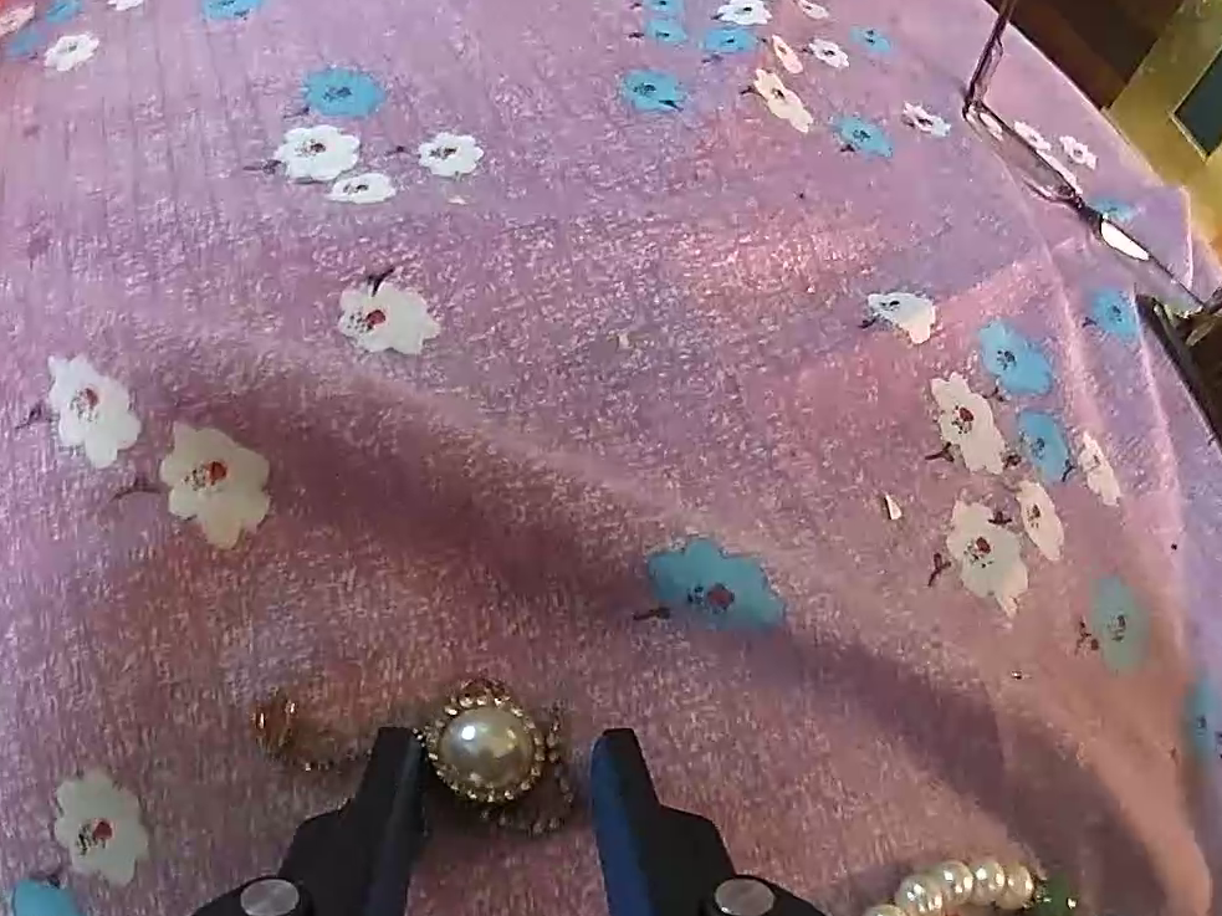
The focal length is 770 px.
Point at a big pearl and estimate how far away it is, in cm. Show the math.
Pixel: (484, 747)
Endpoints: (481, 794), (491, 705)
Span in pixels = sqrt((491 - 481)^2 + (794 - 705)^2) = 90 px
Actual span ≈ 1.5 cm
Depth = focal length * actual span / span in pixels = 770 * 1.5 / 90 = 12.8 cm
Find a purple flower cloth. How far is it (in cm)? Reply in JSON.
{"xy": [614, 383], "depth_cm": 15.8}
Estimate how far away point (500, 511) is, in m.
0.141
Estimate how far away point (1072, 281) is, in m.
0.198
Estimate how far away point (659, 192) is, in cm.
18.4
